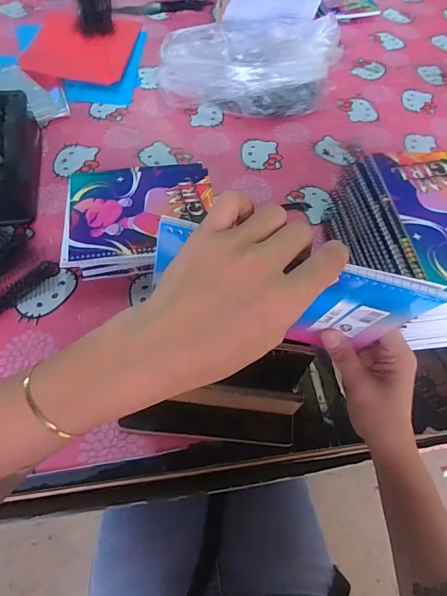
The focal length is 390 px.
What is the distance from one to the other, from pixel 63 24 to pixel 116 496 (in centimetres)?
96.8

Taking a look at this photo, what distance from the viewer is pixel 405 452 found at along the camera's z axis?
0.345 metres

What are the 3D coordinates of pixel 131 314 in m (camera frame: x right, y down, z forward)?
(-0.053, 0.009, 0.228)

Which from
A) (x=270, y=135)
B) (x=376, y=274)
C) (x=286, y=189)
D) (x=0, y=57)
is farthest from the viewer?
(x=0, y=57)

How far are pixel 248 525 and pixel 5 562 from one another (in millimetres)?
963

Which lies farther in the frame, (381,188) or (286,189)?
(286,189)

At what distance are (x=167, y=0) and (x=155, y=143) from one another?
555 mm

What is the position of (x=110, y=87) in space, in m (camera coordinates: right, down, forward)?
(-0.226, -0.425, 0.754)

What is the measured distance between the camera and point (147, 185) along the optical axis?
1.817ft

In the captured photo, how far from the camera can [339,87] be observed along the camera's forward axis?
803 millimetres

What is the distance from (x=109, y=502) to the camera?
46.1 centimetres

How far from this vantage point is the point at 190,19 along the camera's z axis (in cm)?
89.9

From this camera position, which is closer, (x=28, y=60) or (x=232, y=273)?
(x=232, y=273)

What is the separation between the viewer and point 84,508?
1.518 ft

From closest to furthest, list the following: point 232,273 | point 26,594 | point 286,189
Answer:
point 232,273, point 286,189, point 26,594

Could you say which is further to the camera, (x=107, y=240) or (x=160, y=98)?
(x=160, y=98)

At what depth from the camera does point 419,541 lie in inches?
13.96

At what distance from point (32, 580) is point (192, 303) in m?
1.303

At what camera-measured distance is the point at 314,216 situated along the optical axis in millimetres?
619

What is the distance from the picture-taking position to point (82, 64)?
775 mm

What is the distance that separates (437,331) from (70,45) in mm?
898

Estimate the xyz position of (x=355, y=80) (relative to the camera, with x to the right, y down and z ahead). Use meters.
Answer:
(0.293, -0.485, 0.820)

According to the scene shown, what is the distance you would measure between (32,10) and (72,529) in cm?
138.0
